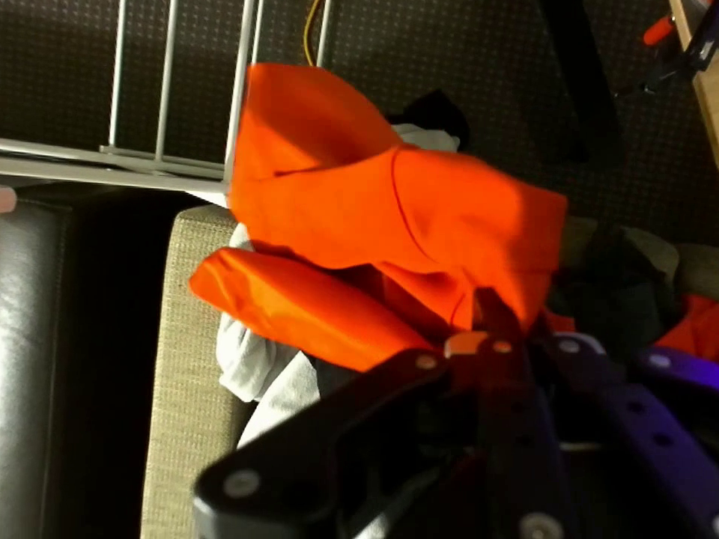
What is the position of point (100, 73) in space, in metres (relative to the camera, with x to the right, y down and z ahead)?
(-0.595, -0.453, 1.329)

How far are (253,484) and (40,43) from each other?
1.543 meters

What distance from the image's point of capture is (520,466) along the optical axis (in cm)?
8.0

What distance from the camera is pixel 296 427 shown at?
0.329ft

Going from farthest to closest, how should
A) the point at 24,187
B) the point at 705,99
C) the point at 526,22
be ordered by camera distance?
the point at 526,22 → the point at 24,187 → the point at 705,99

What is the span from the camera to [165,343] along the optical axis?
689 millimetres

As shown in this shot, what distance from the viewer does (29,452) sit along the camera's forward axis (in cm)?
75.0

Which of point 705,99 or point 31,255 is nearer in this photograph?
point 705,99

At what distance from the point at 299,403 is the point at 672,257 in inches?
23.75

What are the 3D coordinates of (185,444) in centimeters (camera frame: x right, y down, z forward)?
(-21.7, 22.0, 71.1)

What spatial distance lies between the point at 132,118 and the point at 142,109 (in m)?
0.032

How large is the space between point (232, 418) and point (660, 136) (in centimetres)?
107.4

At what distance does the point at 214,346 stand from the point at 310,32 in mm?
839

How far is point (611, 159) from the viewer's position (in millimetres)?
1134

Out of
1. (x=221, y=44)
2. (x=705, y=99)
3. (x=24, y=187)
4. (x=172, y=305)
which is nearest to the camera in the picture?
(x=705, y=99)

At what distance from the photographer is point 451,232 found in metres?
0.167

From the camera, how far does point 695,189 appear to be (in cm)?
118.8

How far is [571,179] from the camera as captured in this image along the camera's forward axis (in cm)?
121.5

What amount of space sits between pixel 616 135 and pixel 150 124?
1.051 metres

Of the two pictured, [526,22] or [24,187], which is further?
[526,22]

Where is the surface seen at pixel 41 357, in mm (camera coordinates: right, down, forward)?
(-395, 110, 724)

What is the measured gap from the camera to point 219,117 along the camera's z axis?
130.6 cm
